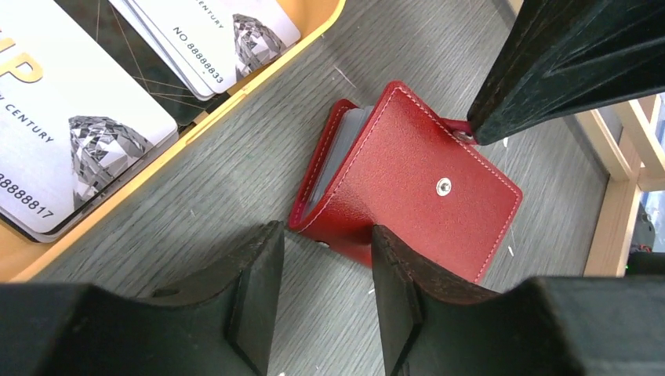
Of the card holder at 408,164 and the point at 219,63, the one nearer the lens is the point at 219,63.
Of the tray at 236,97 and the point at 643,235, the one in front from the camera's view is the tray at 236,97.
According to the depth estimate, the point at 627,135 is 0.295 meters from the camera.
